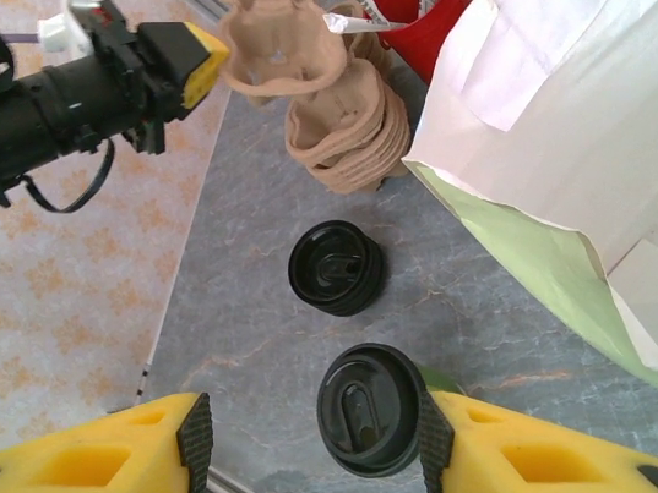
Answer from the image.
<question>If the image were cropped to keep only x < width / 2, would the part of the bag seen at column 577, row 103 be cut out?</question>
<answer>yes</answer>
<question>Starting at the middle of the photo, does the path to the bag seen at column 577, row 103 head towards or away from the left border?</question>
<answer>away from</answer>
